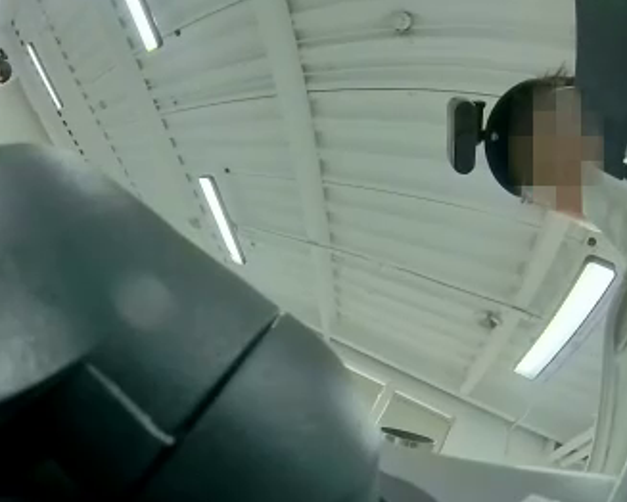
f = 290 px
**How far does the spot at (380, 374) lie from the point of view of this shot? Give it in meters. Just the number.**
3.40

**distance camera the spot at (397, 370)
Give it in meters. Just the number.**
3.40

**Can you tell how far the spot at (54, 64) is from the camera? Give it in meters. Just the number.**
3.05

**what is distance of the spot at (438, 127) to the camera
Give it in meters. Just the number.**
1.70

